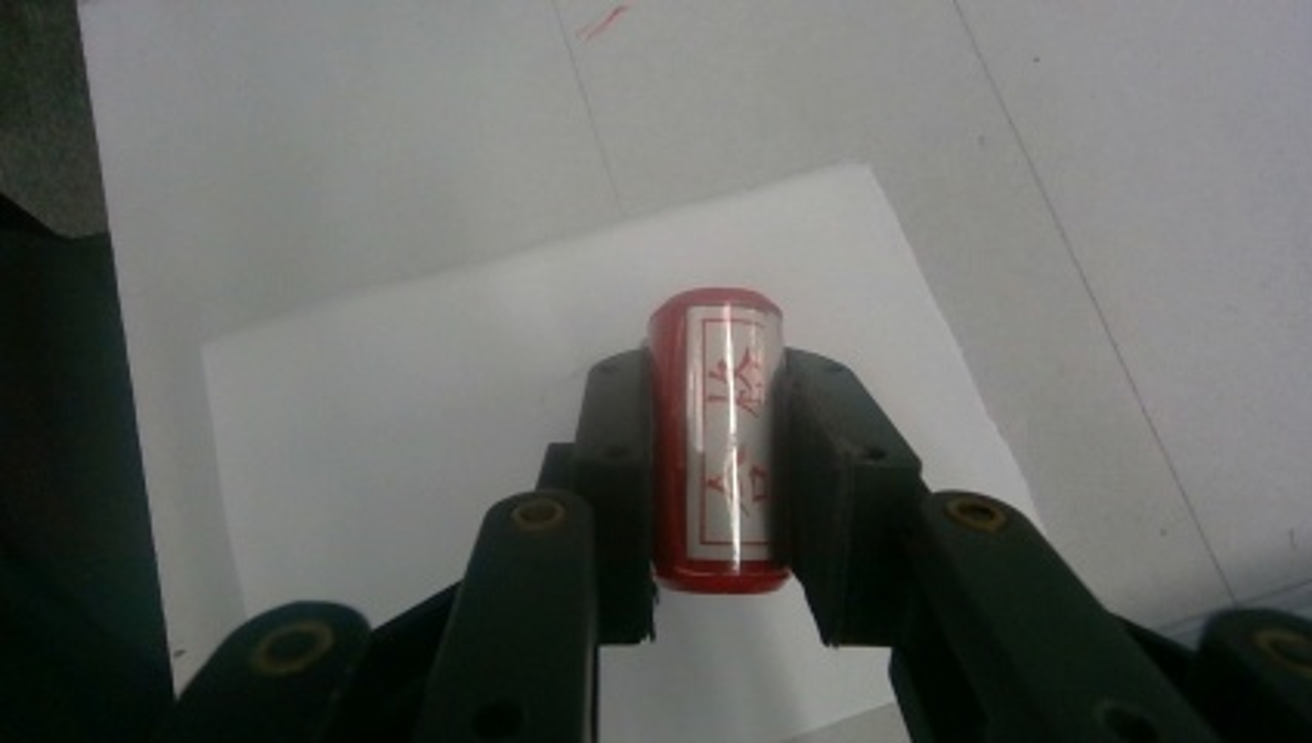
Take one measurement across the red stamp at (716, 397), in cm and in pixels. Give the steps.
Physical size ≈ 4.0 cm
Edge pixels: (715, 289), (719, 592)
Size in the image = √((719 − 715)² + (592 − 289)²) = 303 px
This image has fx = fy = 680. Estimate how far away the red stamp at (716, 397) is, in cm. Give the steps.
Depth = focal length × physical size / size in the image = 680 × 4.0 / 303 = 9.0 cm
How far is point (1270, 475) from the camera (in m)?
0.137
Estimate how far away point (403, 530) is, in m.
0.129
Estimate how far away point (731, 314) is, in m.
0.093
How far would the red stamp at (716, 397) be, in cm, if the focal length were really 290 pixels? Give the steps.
Depth = focal length × physical size / size in the image = 290 × 4.0 / 303 = 3.8 cm
